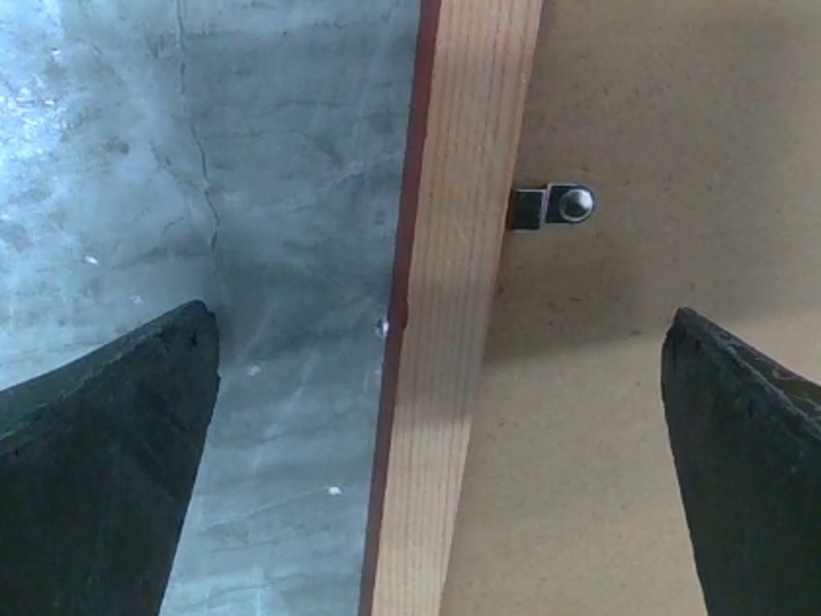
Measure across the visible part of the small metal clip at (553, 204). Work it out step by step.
True size ≈ 1.6 cm
Opposite edges: (510, 211), (595, 199)
Apparent size = √((595 - 510)² + (211 - 199)²) = 86 px
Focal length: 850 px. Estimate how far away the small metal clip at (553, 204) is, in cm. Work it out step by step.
Depth = focal length × true size / apparent size = 850 × 1.6 / 86 = 15.8 cm
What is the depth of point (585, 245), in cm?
15.9
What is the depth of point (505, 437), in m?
0.177
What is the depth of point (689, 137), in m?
0.153
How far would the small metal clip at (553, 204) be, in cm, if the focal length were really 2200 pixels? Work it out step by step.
Depth = focal length × true size / apparent size = 2200 × 1.6 / 86 = 40.9 cm
